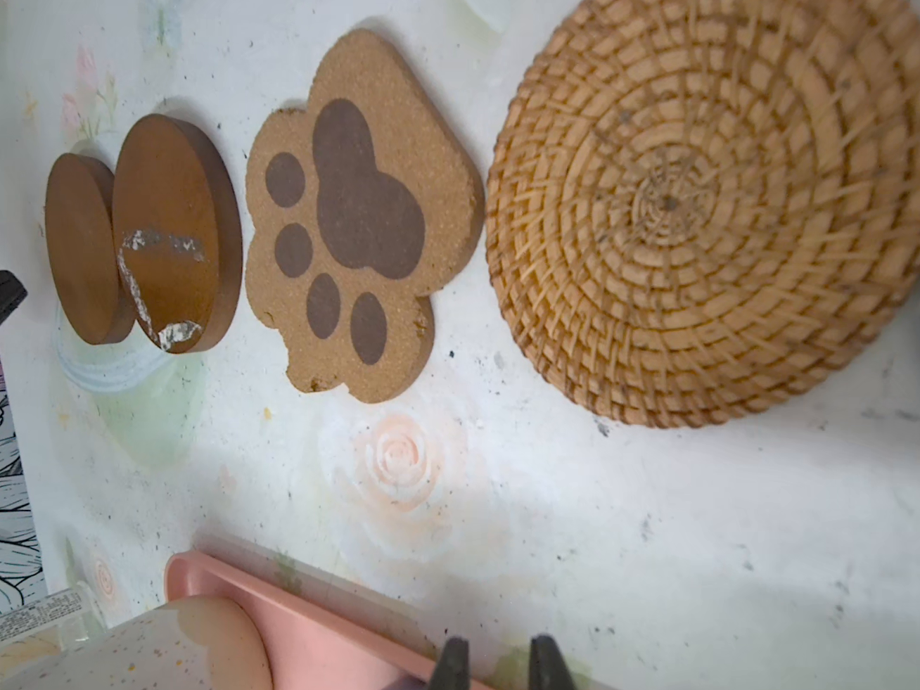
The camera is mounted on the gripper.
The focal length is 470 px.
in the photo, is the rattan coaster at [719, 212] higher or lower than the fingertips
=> higher
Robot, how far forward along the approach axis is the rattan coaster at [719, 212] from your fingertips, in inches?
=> about 2.2 in
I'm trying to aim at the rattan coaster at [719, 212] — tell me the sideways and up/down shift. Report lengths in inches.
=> right by 2.1 in, up by 2.9 in
